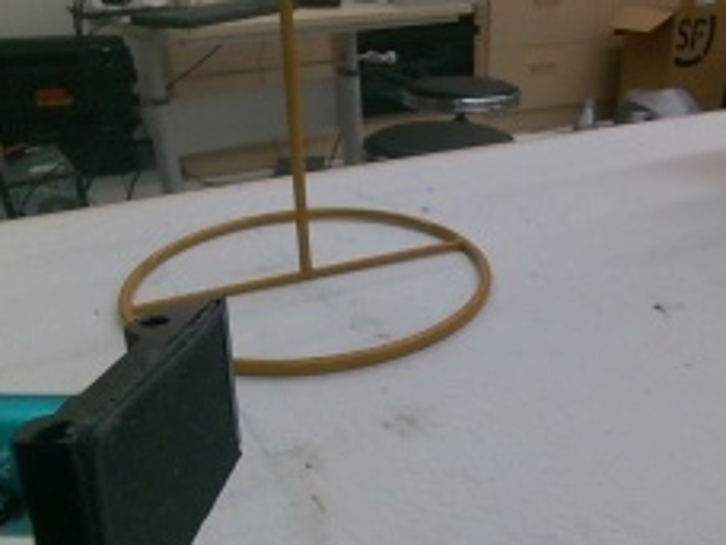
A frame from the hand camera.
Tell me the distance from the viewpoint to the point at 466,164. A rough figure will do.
The camera is 48 centimeters from the point at 466,164.
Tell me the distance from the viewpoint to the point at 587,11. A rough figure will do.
The camera is 284 centimeters from the point at 587,11.
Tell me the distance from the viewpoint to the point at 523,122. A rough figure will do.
The camera is 294 centimeters from the point at 523,122.
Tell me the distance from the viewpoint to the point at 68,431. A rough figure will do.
The camera is 7 centimeters from the point at 68,431.
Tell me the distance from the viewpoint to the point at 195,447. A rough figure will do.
The camera is 9 centimeters from the point at 195,447.
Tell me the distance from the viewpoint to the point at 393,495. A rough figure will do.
The camera is 19 centimeters from the point at 393,495.
